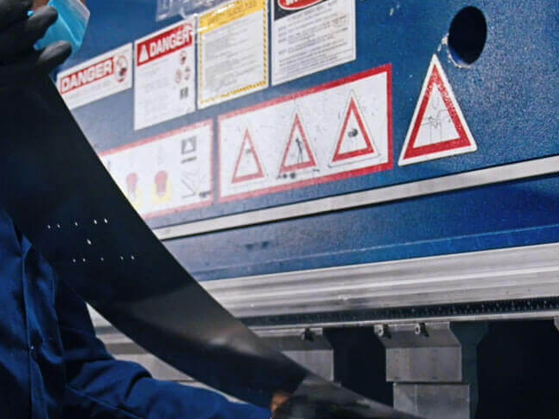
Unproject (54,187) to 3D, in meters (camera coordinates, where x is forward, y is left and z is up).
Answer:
(1.04, 0.20, 0.02)

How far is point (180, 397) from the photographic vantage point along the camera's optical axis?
1481mm

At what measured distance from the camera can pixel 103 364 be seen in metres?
1.55

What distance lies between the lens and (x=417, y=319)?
1347 millimetres

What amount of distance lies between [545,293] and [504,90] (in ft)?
1.01

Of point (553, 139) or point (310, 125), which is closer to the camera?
point (553, 139)

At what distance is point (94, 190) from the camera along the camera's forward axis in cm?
105

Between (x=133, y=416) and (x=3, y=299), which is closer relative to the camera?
(x=3, y=299)

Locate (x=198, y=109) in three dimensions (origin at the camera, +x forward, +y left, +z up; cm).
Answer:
(199, 14, 17)

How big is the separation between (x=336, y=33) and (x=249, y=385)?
71 cm

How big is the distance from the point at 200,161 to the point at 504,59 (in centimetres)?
70

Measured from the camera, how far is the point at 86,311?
1.56m

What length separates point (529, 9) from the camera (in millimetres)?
1392

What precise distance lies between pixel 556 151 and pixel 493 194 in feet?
0.36

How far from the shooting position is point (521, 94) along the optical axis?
139cm

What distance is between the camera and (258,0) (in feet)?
6.03

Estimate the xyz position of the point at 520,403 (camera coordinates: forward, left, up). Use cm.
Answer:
(140, -28, -23)

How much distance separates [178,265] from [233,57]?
0.84 meters

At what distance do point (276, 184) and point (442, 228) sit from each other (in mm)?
375

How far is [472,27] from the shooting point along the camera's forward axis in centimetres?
149
